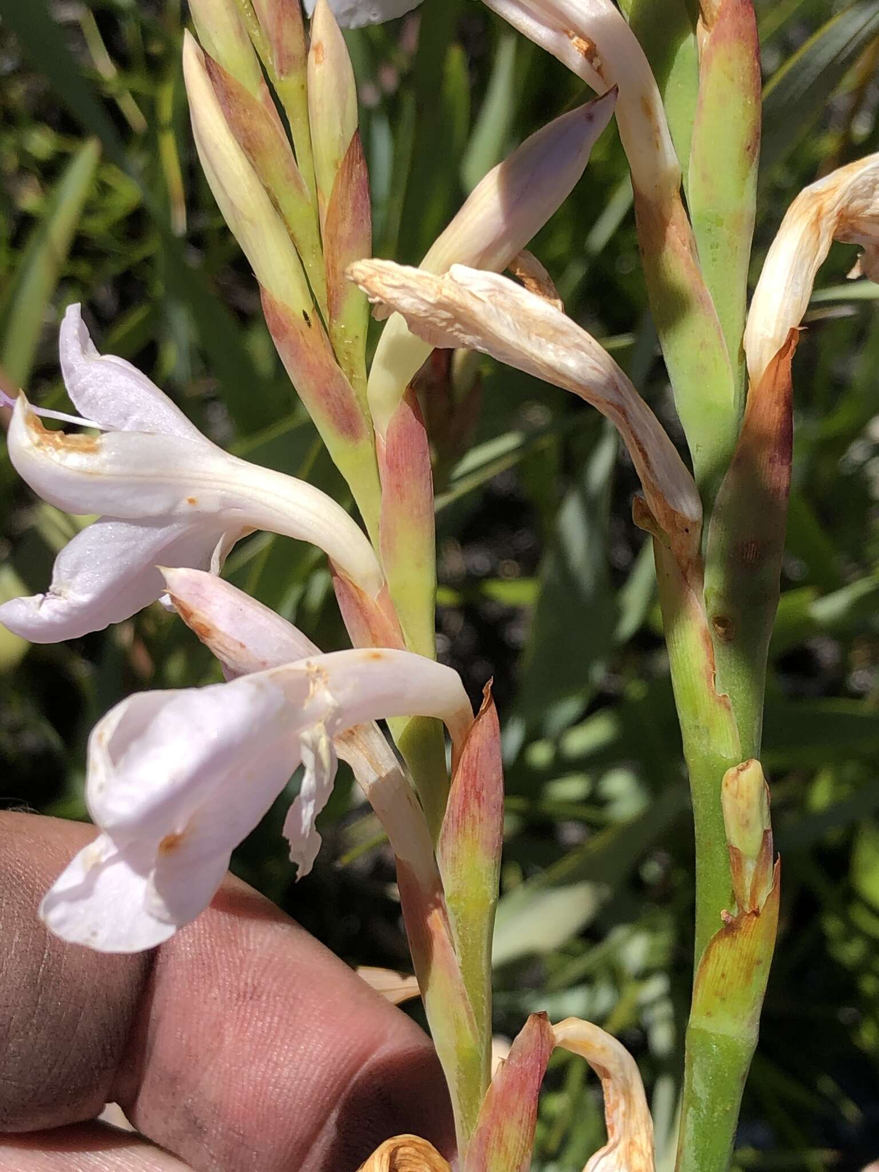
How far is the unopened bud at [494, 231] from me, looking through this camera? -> 131 millimeters
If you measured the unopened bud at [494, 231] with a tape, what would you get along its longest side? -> 34 millimeters
